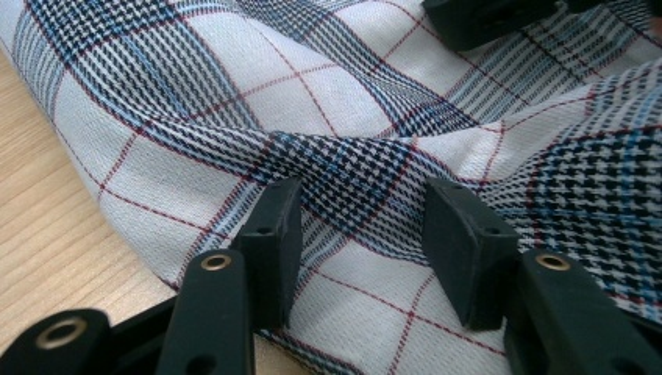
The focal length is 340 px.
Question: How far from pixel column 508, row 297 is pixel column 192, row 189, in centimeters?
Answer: roughly 8.9 centimeters

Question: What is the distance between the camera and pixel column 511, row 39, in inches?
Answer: About 5.7 inches.

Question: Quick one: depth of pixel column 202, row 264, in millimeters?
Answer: Roughly 66 millimeters.

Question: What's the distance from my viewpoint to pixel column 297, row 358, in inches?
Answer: Roughly 3.3 inches.

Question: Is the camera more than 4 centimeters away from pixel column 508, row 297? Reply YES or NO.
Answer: YES

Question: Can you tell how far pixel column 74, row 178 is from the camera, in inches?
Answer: About 5.3 inches from the camera.

